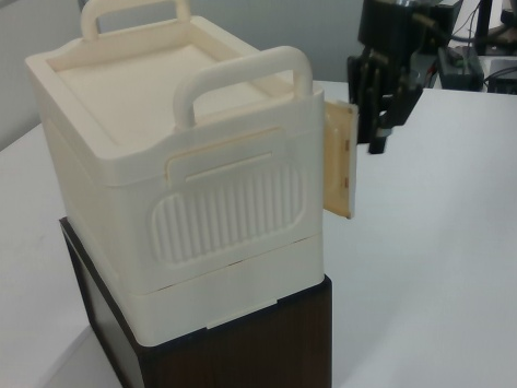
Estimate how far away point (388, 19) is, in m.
0.73
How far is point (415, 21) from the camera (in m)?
0.73
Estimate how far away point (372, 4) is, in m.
0.74
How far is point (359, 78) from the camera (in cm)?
83.6
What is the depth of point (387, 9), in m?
0.73
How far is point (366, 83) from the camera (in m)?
0.80
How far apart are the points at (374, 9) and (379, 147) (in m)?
0.16
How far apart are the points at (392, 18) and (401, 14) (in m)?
0.01
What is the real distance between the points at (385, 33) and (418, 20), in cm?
3.8
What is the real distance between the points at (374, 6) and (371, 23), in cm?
1.8
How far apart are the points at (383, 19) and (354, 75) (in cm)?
10.9
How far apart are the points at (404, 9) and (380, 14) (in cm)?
4.2
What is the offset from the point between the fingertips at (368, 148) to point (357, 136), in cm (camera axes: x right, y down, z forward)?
-1.4, -1.6, 0.2
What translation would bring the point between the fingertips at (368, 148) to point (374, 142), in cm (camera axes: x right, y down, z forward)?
0.3, -0.2, -2.5
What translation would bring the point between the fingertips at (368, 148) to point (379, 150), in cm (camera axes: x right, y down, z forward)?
1.0, 0.7, -2.3
